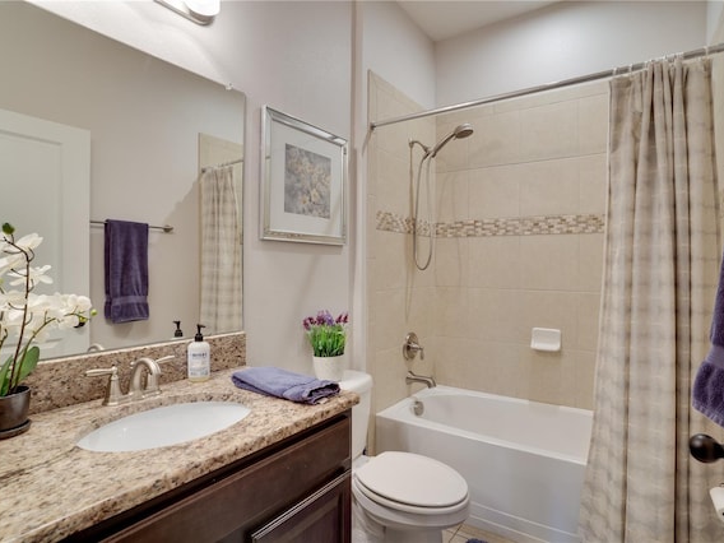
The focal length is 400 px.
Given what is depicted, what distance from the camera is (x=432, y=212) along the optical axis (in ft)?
9.20

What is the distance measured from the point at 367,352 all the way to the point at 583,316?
4.25 feet

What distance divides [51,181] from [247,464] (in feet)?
2.84

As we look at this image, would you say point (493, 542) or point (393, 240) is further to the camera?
point (393, 240)

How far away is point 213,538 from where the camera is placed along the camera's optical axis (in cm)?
80

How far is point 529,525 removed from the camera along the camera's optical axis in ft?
6.09

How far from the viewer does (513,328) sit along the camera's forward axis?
2.54 meters

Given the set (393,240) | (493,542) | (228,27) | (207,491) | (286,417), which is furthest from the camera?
(393,240)

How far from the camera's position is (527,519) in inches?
73.3

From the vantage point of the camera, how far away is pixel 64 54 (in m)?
1.08

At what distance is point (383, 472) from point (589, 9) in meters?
2.79

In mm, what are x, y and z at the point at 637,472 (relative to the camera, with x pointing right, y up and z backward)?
(1073, -779, -1516)

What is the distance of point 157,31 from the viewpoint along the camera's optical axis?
125cm

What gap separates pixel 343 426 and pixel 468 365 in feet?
5.74

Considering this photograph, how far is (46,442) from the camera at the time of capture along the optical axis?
2.74ft

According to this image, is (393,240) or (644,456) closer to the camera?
(644,456)

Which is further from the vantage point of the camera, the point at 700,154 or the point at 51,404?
the point at 700,154

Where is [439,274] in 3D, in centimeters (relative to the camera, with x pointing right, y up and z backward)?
(55, -2, -284)

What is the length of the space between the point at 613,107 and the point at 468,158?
107 centimetres

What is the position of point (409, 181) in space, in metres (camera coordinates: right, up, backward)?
(0.31, 0.57, -2.55)

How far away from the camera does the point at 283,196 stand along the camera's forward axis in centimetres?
170

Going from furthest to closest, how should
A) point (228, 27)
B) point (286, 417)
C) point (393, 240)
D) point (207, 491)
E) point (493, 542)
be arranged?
point (393, 240) → point (493, 542) → point (228, 27) → point (286, 417) → point (207, 491)

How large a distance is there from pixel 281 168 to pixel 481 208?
150 centimetres
